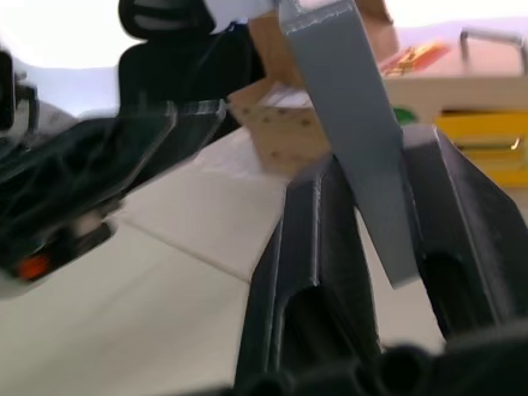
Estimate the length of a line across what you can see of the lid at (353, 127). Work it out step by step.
True span: about 1.4 cm
Edge pixels: (328, 138), (393, 111)
Span in pixels = sqrt((393 - 328)^2 + (138 - 111)^2) = 70 px
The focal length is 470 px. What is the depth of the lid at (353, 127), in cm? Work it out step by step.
Depth = focal length * true span / span in pixels = 470 * 1.4 / 70 = 9.4 cm
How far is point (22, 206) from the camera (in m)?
0.19
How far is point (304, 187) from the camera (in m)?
0.09
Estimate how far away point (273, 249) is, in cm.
7.6
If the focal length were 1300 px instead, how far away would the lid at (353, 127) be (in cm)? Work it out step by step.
Depth = focal length * true span / span in pixels = 1300 * 1.4 / 70 = 26.0 cm
